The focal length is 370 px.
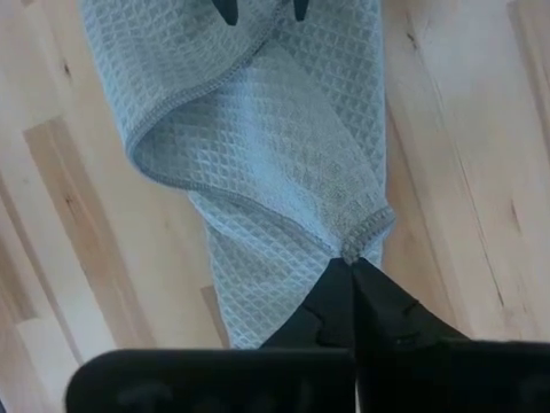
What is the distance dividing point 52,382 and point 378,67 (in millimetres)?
363

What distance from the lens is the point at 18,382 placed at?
34.3cm

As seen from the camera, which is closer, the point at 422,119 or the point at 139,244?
the point at 422,119

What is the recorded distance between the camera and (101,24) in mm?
219

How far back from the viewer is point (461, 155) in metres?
0.21

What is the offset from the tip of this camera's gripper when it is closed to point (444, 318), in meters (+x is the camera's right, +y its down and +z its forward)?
(0.092, 0.054, 0.128)

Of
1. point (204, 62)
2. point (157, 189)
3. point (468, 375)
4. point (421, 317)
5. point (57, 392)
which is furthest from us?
point (57, 392)

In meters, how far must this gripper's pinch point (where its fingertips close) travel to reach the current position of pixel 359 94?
0.14

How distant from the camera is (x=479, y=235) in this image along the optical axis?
22.0 cm

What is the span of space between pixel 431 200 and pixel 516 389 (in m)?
0.20

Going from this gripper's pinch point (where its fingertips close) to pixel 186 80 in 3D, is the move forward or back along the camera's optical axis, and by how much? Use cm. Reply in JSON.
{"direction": "forward", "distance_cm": 8.9}

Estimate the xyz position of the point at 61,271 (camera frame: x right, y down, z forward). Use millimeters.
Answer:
(-168, 51, 307)

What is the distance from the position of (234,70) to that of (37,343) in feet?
0.95

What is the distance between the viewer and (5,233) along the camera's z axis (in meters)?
0.31

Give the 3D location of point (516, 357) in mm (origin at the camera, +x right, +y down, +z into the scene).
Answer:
(23, 14, 33)

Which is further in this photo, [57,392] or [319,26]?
[57,392]

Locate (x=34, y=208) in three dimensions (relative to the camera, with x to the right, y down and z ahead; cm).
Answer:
(-18.4, 0.1, 30.1)

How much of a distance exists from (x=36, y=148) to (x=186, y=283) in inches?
5.93

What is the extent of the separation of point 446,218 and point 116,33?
222 mm

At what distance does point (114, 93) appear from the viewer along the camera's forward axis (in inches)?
8.14

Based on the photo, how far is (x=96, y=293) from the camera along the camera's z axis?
0.991ft

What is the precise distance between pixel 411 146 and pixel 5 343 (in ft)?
1.21

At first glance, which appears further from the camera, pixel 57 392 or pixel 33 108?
pixel 57 392

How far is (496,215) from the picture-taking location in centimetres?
21.5

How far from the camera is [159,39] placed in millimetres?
214

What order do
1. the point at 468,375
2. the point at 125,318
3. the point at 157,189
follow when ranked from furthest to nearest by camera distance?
the point at 125,318 → the point at 157,189 → the point at 468,375

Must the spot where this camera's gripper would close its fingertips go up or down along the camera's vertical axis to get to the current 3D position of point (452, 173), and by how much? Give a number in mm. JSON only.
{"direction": "up", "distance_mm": 39}
